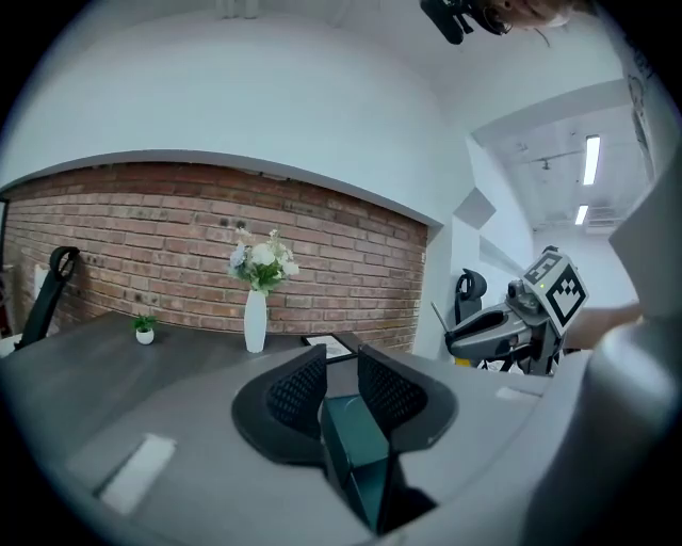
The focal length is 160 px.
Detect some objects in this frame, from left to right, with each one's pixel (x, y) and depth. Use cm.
1. white vase: [255, 316], 47.5 cm
2. white flower bouquet: [265, 265], 41.6 cm
3. black office chair: [471, 286], 68.4 cm

